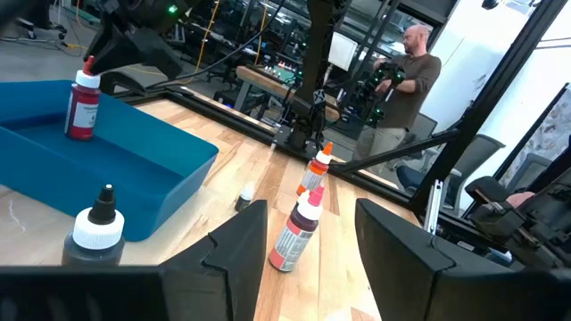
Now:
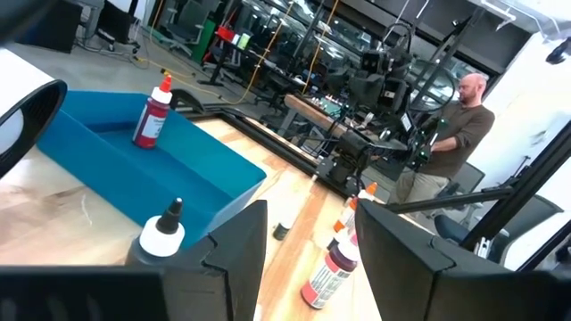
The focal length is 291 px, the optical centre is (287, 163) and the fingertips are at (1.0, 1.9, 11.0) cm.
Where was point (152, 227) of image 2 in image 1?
[84, 220]
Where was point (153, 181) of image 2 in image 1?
[87, 172]
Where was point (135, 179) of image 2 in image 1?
[67, 174]
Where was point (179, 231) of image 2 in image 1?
[118, 219]
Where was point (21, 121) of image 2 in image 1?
out of view
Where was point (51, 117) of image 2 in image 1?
out of view
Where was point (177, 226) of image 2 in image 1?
[114, 214]
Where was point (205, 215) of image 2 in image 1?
[154, 199]
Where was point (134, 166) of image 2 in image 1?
[63, 160]
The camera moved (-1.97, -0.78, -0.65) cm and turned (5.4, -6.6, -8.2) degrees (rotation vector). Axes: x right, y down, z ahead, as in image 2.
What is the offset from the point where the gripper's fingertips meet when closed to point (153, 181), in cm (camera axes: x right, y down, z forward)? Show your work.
Match in image 1: (87, 172)
Lens distortion: small
With the camera's turn undone = (87, 172) rotated by (-5.4, 6.6, 8.2) degrees = (131, 173)
Shift in x = 131 - 153 = -22 px
Pixels from centre = 131 - 287 = -156 px
Depth = (focal length * move right - pixels from centre * move ahead) / shift = (291 * (-1.97) - (-156) * (-0.65)) / (-22) = (-573.27 - 101.4) / (-22) = -674.67 / (-22) = 30.7 cm
Right of the camera = (x - centre x) * depth / focal length = (153 - 287) * 30.7 / 291 = -14.1 cm
Down from the camera = (y - centre y) * depth / focal length = (181 - 163) * 30.7 / 291 = 1.9 cm
From the fingertips = (right, down, depth) - fingertips = (-14.1, 1.9, 30.7) - (1.0, 1.9, 11.0) = (-15.1, 0.0, 19.7) cm
Is that point where the fingertips would close? no
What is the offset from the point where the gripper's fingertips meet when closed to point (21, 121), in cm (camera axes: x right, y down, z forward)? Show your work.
Match in image 1: out of view, so can't triangulate
Depth by eye: about 21.1 cm
Right of the camera: about -19.6 cm
Down from the camera: about -3.1 cm
From the fingertips = (right, down, depth) - fingertips = (-19.6, -3.1, 21.1) - (1.0, 1.9, 11.0) = (-20.6, -5.0, 10.1) cm
Is that point where the fingertips would close? no
